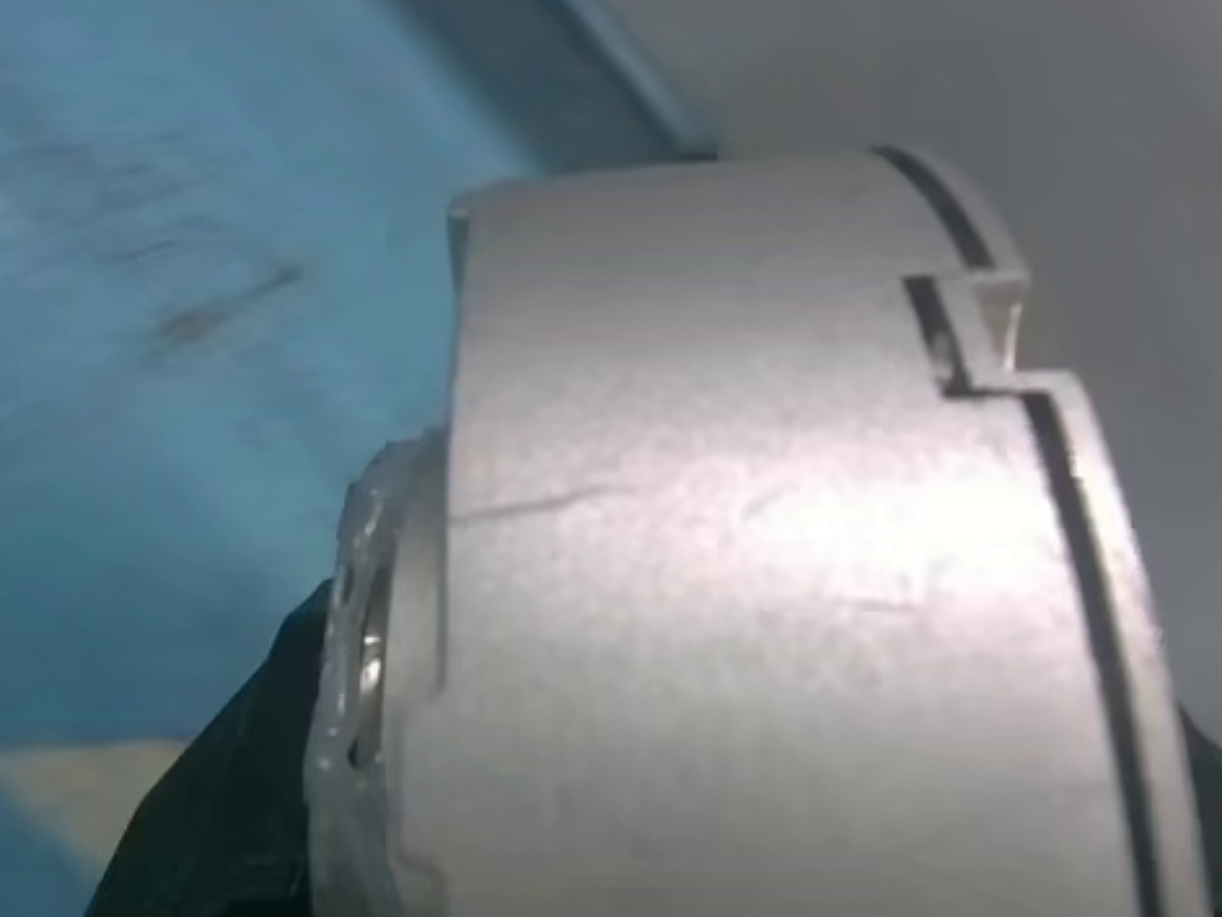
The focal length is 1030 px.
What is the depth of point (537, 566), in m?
0.059
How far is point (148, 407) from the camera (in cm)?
17.9
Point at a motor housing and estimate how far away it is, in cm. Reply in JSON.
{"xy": [762, 695], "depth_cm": 5.6}
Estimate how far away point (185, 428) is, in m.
0.182
